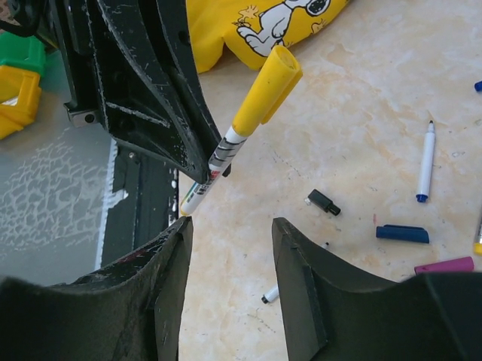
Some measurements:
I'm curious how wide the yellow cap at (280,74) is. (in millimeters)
14 mm
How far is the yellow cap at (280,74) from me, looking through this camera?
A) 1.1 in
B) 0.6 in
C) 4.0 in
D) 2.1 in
C
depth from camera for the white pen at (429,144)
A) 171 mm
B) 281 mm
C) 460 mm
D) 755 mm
B
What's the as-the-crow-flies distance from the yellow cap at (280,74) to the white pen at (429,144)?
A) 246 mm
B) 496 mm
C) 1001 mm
A
